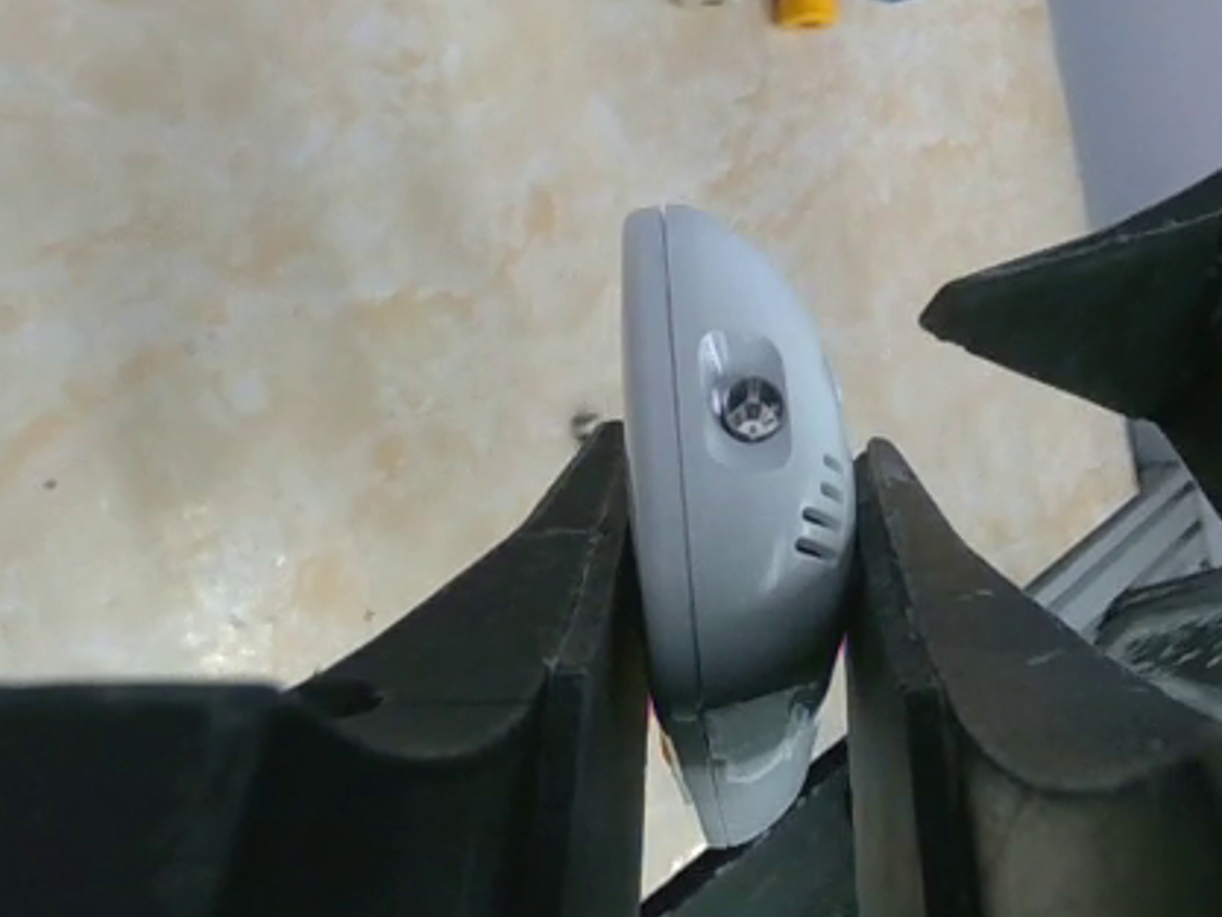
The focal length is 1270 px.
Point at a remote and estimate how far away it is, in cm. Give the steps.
Position in the image: (737, 481)
Edge pixels: (635, 528), (854, 512)
Apparent size = sqrt((854 - 635)**2 + (528 - 512)**2) = 220 px
Real size ~ 1.9 cm
Distance from the camera = focal length * real size / apparent size = 1270 * 1.9 / 220 = 11.0 cm
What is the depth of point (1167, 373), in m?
0.304
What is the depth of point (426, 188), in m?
0.455
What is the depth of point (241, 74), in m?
0.407
